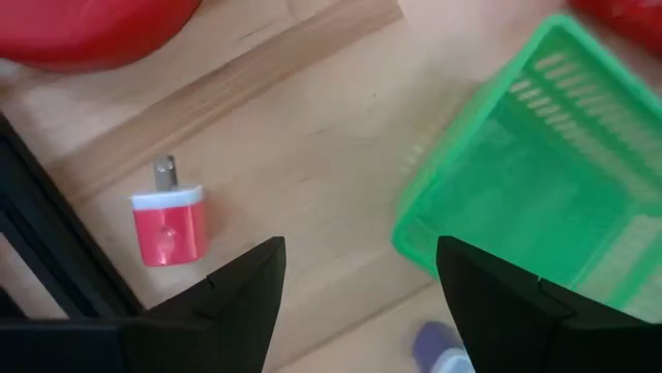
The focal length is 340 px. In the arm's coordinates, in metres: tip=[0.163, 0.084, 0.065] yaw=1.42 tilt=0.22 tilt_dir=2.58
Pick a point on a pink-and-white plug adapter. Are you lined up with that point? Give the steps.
Pink-and-white plug adapter: at (169, 208)
Where the gripper would land: (339, 202)
Gap right in the image ≈ -0.083 m
Gap up in the image ≈ 0.003 m
Image right, in the arm's axes = (cos(yaw), sin(yaw)) = (cos(1.42), sin(1.42)) = (0.150, 0.989)
Image up, in the arm's axes = (-sin(yaw), cos(yaw)) = (-0.989, 0.150)
Move = gap right × image right + gap up × image up = -0.083 × (0.150, 0.989) + 0.003 × (-0.989, 0.150) = (-0.015, -0.082) m
New position = tip + move = (0.163, 0.084) + (-0.015, -0.082) = (0.148, 0.002) m
Distance to move = √((-0.015)² + (-0.082)²) = 0.083 m
Lined up (within 0.02 m)? 0.083 ≥ 0.02, so no
